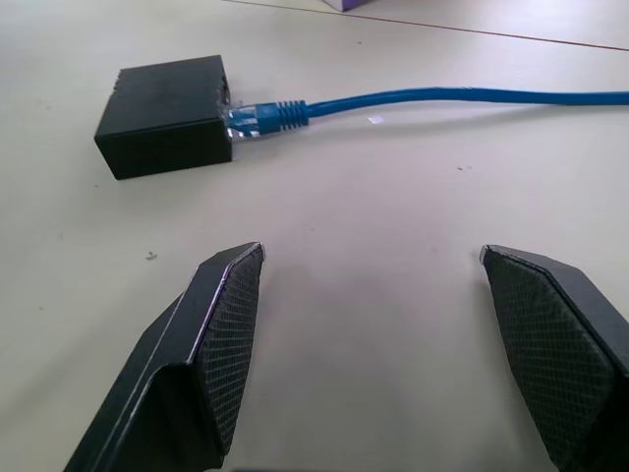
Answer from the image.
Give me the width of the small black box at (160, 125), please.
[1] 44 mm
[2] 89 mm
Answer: [1]
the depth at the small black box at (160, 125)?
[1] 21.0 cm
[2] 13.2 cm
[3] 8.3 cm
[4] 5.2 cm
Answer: [2]
